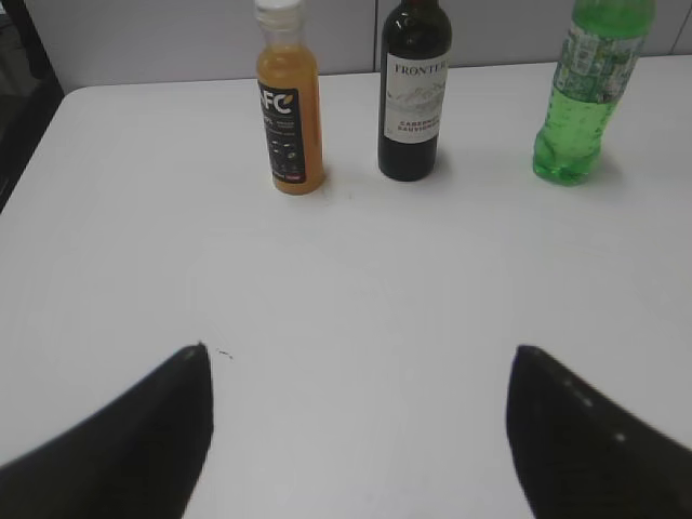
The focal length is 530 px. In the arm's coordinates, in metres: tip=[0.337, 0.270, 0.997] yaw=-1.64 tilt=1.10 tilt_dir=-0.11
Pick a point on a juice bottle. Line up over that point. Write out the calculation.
Juice bottle: pixel (290, 104)
Going straight down, the gripper lands: below the picture
Error right in the picture ≈ -0.042 m
Error up in the picture ≈ 0.338 m
Picture right, in the arm's axes = (cos(yaw), sin(yaw)) = (cos(-1.64), sin(-1.64)) = (-0.069, -0.998)
Picture up, in the arm's axes = (-sin(yaw), cos(yaw)) = (0.998, -0.069)
Move = error right × picture right + error up × picture up = -0.042 × (-0.069, -0.998) + 0.338 × (0.998, -0.069) = (0.340, 0.019) m
Target = tip + move = (0.337, 0.270) + (0.340, 0.019) = (0.677, 0.289) m
Length of the move = √(0.340² + 0.019²) = 0.341 m
Lined up to begin with (within 0.02 m)? 0.341 ≥ 0.02, so no
